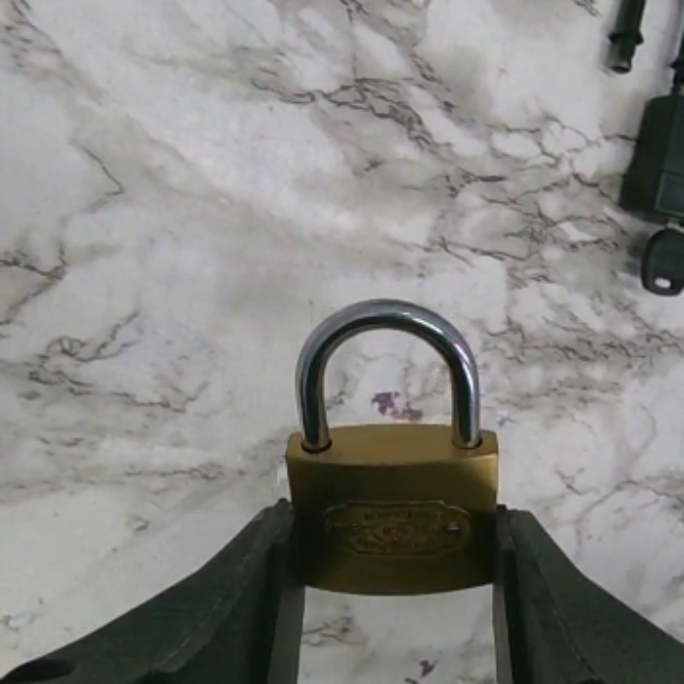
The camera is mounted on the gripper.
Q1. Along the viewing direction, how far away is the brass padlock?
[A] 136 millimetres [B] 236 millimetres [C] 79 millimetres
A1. A

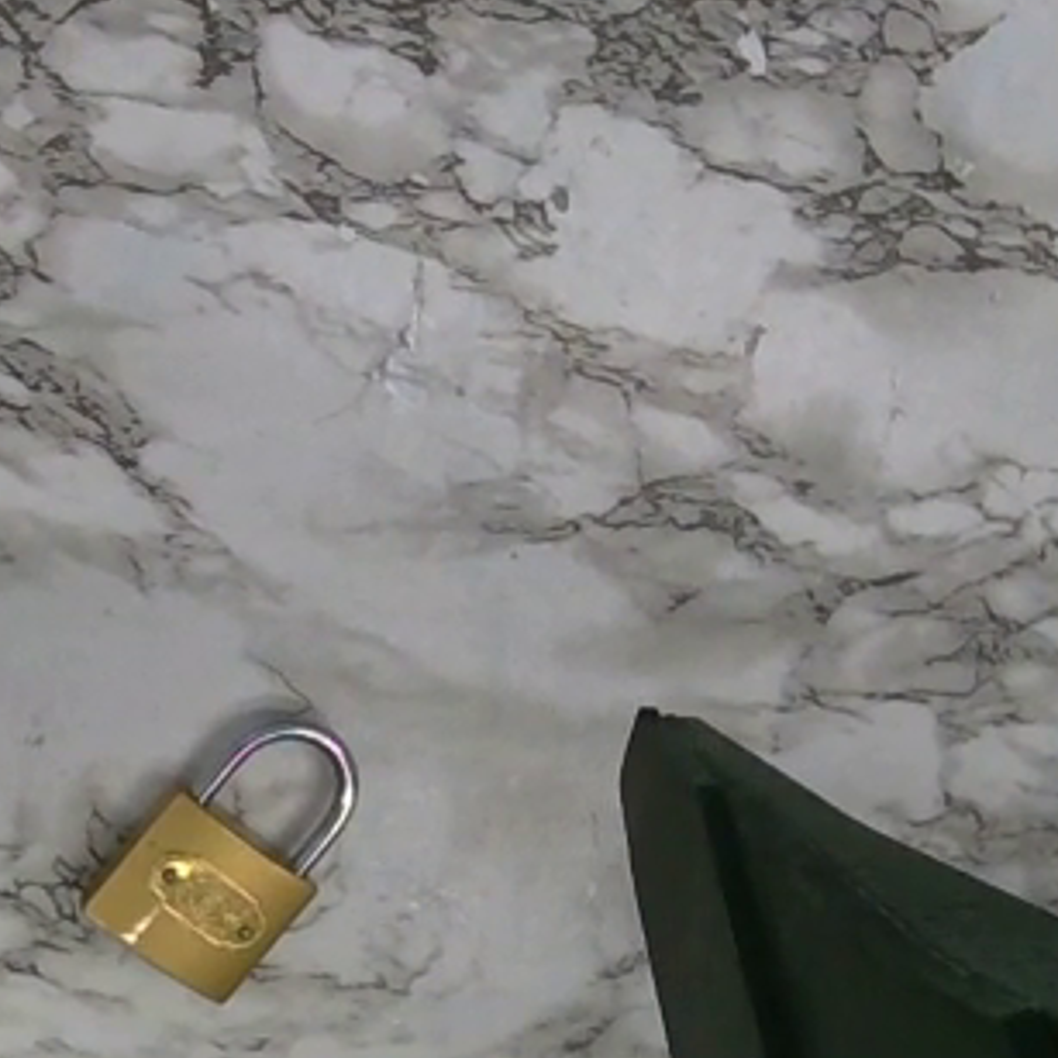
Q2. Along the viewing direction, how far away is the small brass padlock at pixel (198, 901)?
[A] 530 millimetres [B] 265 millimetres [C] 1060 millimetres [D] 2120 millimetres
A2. B

